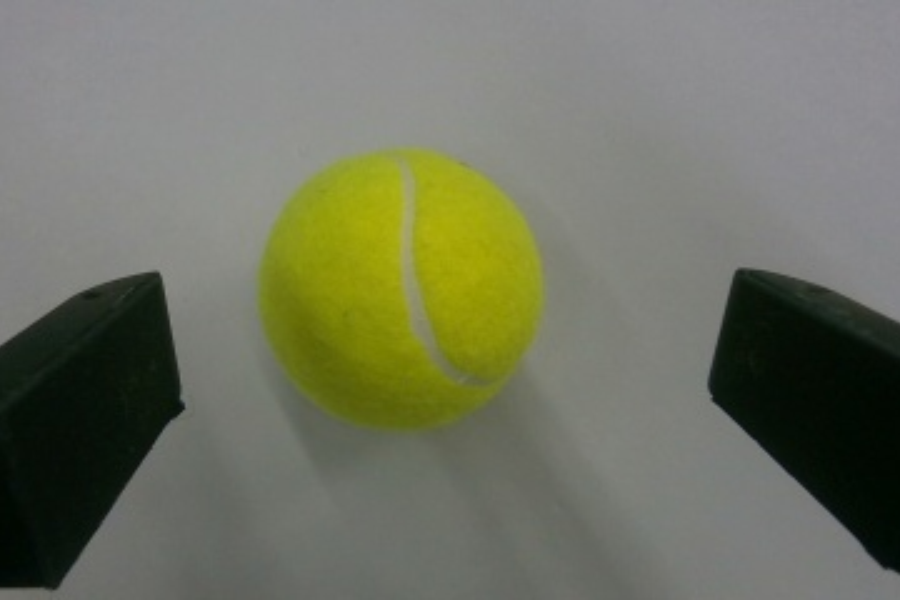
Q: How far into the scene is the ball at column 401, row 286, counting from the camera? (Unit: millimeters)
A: 103mm
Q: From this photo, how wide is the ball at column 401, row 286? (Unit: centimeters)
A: 6.1cm
